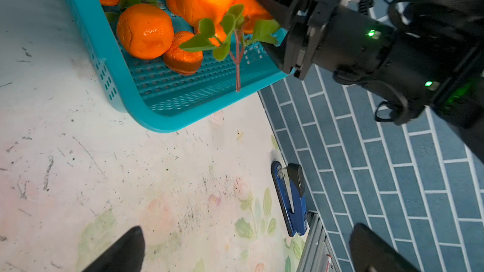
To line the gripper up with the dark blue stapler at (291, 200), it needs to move 9.8 centimetres to the right.
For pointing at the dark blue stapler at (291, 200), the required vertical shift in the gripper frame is down.
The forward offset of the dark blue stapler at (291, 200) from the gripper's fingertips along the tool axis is 27.4 centimetres.
